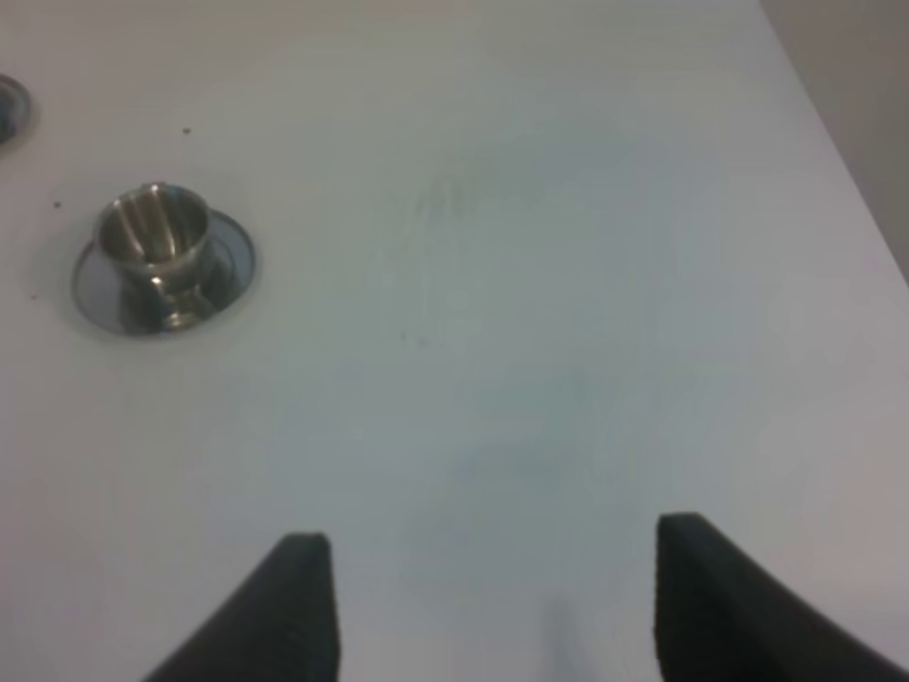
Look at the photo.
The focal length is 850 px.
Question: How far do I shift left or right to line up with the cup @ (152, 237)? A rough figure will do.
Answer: 16 cm to the left.

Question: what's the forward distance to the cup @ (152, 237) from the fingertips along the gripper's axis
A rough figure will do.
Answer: About 33 cm.

